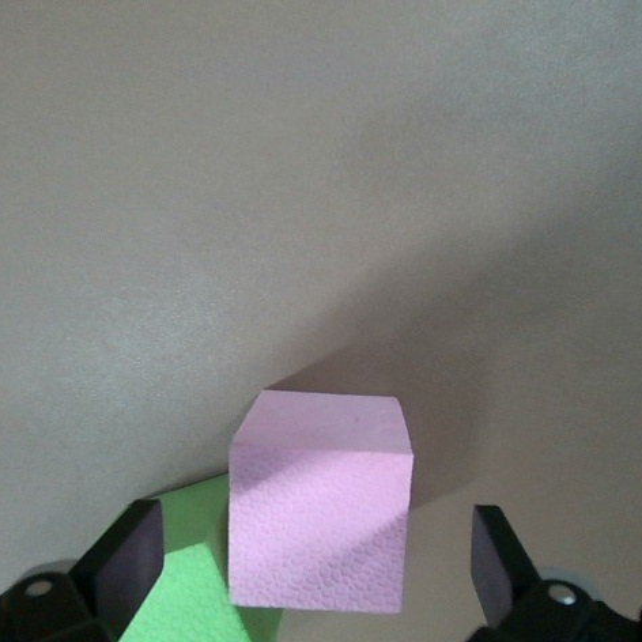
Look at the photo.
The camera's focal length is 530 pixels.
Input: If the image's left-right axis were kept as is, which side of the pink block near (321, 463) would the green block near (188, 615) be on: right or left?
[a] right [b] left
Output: [b] left
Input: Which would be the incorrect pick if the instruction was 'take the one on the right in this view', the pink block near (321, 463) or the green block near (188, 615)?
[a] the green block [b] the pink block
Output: [a] the green block
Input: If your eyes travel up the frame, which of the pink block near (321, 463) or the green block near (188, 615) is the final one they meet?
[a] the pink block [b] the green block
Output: [a] the pink block
